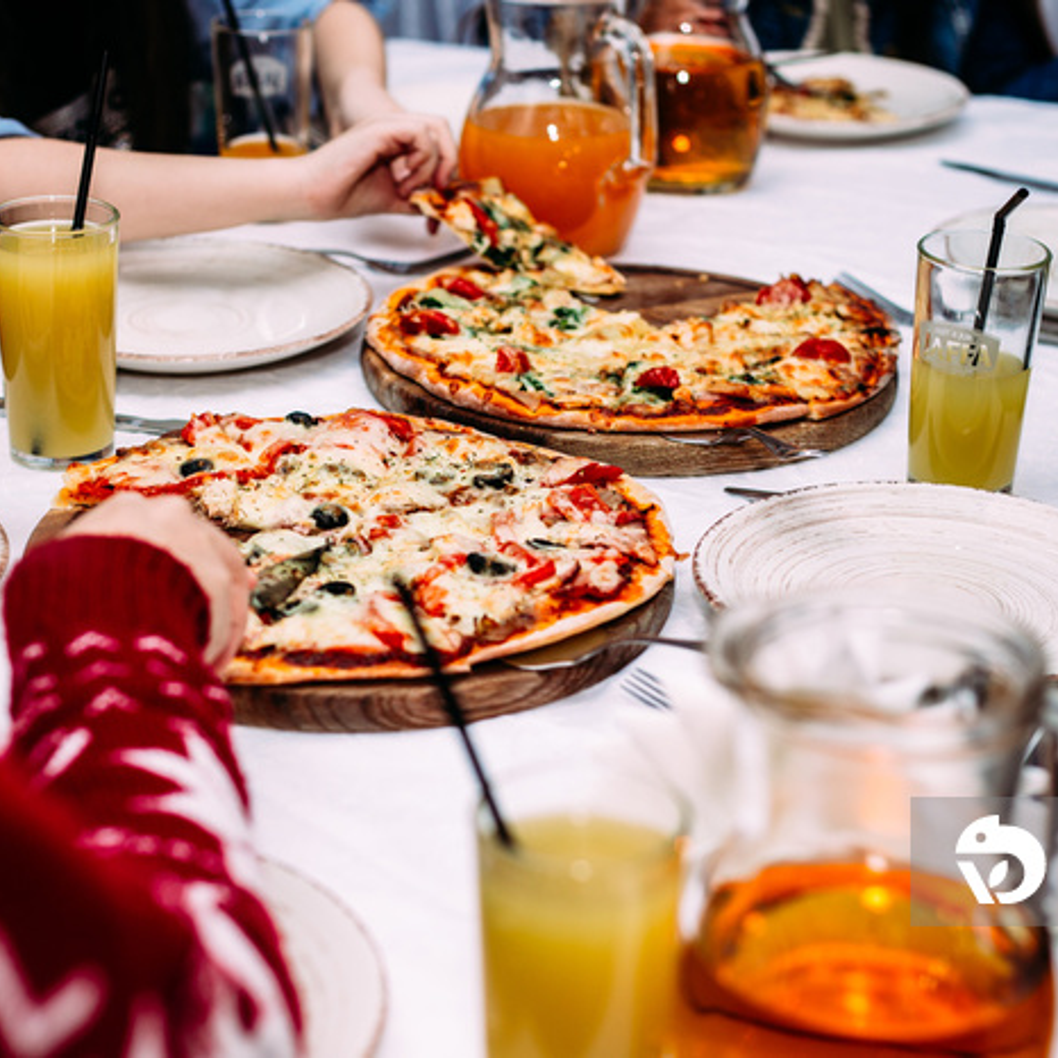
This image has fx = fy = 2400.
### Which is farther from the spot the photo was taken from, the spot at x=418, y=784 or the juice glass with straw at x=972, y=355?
the juice glass with straw at x=972, y=355

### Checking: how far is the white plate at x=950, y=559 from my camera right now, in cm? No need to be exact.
126 centimeters

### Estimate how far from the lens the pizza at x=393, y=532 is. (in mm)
1258 millimeters

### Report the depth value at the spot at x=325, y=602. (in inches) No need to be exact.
46 inches

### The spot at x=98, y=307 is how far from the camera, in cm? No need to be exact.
135 centimeters

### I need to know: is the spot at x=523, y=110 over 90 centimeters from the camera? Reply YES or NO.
YES

